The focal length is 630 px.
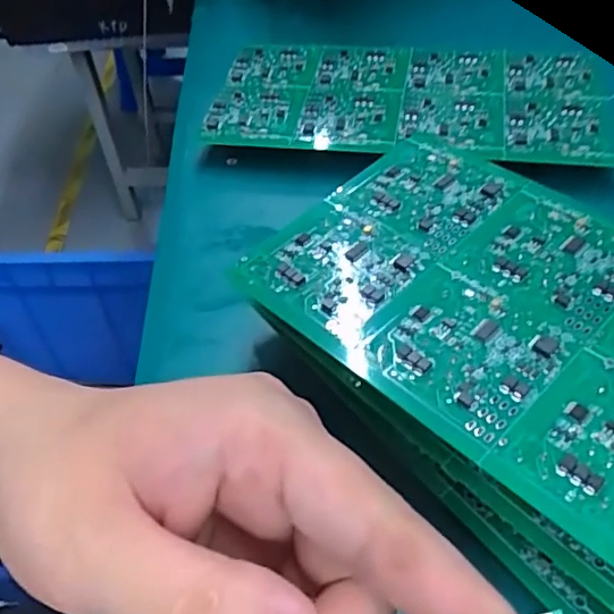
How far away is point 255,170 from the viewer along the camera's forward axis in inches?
13.62

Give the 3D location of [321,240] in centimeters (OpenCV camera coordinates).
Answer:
(0.5, -2.5, 23.3)

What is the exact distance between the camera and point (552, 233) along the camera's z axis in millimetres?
227

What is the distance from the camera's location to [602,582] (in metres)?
0.172

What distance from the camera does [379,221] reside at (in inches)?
9.33

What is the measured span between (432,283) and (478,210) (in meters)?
0.041

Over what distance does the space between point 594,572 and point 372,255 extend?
0.117m

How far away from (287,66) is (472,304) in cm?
23.1

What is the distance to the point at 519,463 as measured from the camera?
0.569ft

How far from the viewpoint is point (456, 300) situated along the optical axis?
0.690 feet

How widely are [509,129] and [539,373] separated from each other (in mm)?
181

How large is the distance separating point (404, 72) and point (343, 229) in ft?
0.561

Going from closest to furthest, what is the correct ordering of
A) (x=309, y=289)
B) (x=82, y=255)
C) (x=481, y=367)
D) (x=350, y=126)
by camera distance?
1. (x=481, y=367)
2. (x=309, y=289)
3. (x=350, y=126)
4. (x=82, y=255)

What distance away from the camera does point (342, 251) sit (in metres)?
0.230

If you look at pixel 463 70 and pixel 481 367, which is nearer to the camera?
pixel 481 367

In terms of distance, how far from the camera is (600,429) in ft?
0.585

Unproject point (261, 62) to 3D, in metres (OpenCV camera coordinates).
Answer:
(-0.028, -0.148, 0.382)

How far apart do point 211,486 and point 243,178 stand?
22.3cm

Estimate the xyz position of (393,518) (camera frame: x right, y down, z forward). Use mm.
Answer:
(20, 49, 147)

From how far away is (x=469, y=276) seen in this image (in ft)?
0.713

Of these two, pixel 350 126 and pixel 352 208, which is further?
pixel 350 126

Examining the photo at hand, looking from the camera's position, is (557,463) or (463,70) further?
(463,70)

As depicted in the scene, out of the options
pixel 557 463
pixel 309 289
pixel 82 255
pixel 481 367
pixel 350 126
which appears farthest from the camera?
pixel 82 255
